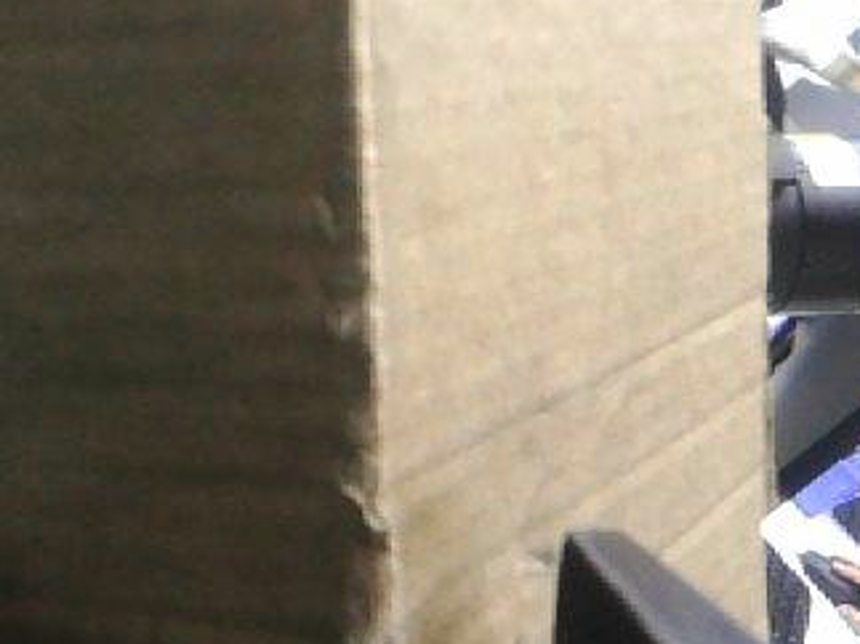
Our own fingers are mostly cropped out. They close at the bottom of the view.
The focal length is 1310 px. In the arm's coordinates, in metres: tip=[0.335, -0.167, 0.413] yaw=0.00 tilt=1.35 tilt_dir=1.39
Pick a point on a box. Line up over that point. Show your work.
Box: at (350, 248)
Where the gripper would land: (263, 636)
Error right in the image ≈ -0.020 m (measured in the arm's xy plane; from this camera angle, the point appears right of the landing spot)
Error up in the image ≈ 0.004 m
Image right, in the arm's axes = (cos(yaw), sin(yaw)) = (cos(0.00), sin(0.00)) = (1.000, 0.000)
Image up, in the arm's axes = (-sin(yaw), cos(yaw)) = (0.000, 1.000)
Move = error right × image right + error up × image up = -0.020 × (1.000, 0.000) + 0.004 × (0.000, 1.000) = (-0.020, 0.004) m
Target = tip + move = (0.335, -0.167) + (-0.020, 0.004) = (0.315, -0.163) m
Distance to move = √((-0.020)² + 0.004²) = 0.02040 m
Lined up already (within 0.02 m)? 0.02040 ≥ 0.02, so no
